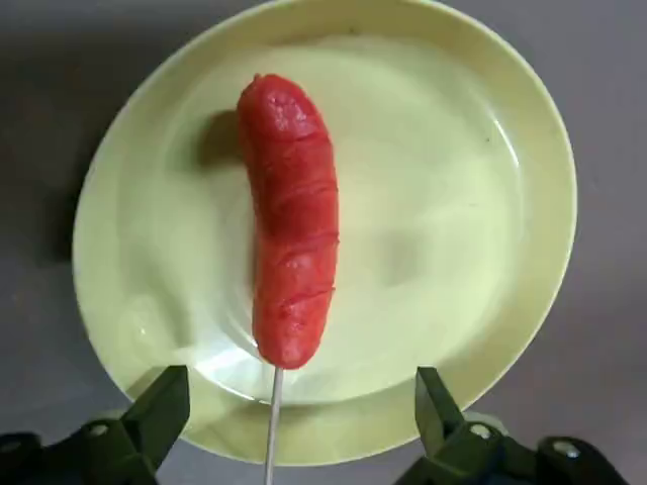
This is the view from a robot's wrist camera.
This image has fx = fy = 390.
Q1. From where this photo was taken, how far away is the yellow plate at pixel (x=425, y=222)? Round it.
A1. 16 centimeters.

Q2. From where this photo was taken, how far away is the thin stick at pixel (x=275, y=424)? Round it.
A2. 16 centimeters.

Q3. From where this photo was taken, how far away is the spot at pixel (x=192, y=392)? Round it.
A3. 16 centimeters.

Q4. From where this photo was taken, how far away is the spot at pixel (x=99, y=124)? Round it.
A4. 12 centimeters.

